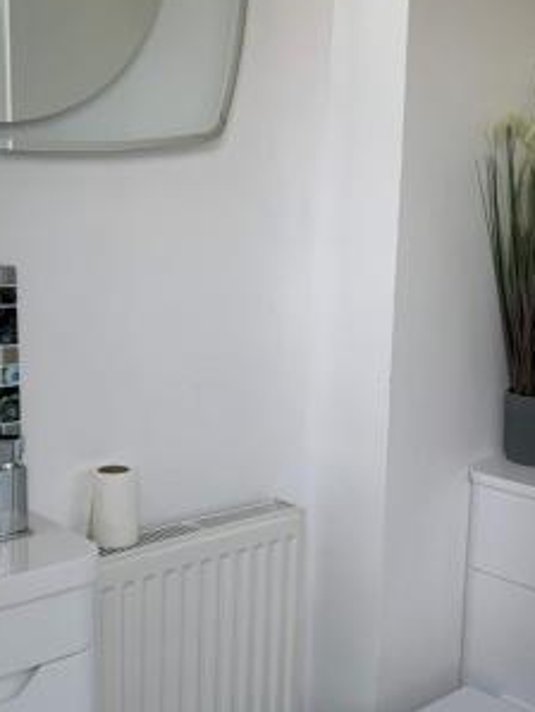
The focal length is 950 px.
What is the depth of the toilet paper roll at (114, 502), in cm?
124.4
